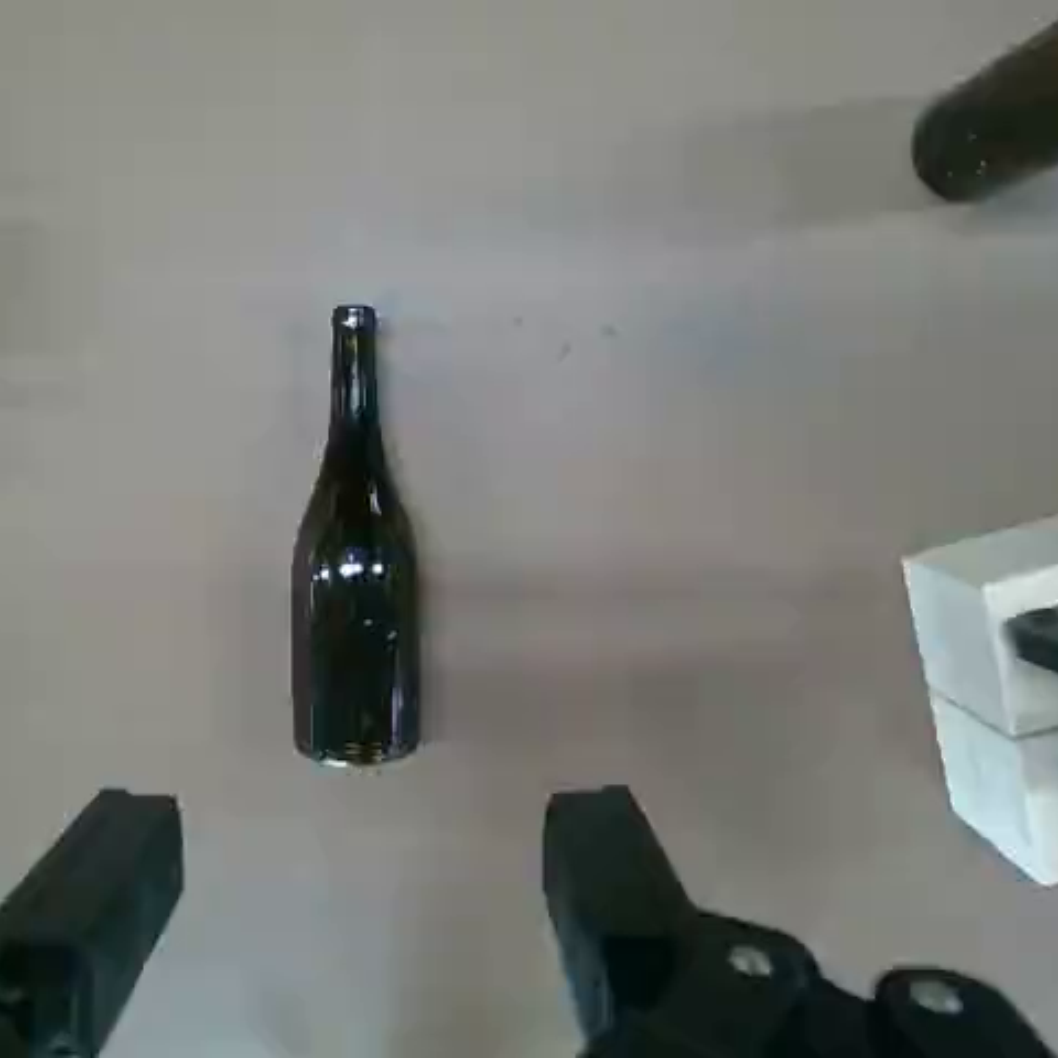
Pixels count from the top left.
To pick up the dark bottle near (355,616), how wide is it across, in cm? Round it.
roughly 7 cm
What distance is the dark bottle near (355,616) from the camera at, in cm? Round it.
It's roughly 53 cm from the lens.
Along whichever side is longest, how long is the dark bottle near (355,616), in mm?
close to 293 mm
